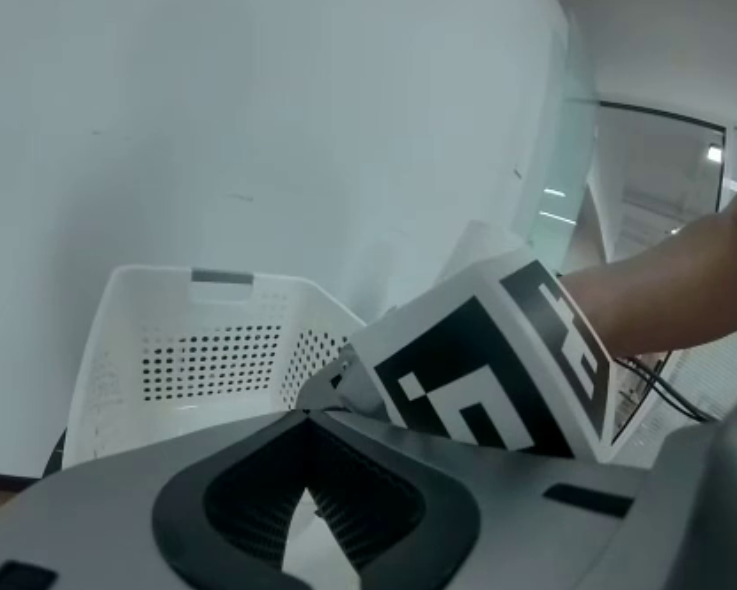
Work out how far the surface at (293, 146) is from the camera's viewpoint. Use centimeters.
47.4 centimeters from the camera.
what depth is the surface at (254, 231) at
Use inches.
Looks like 19.8 inches.
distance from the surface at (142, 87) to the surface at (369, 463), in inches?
Best guess: 22.1 inches.
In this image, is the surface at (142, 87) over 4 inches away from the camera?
yes
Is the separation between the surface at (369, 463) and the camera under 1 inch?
no
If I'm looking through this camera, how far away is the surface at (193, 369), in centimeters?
Approximately 30.7 centimeters.
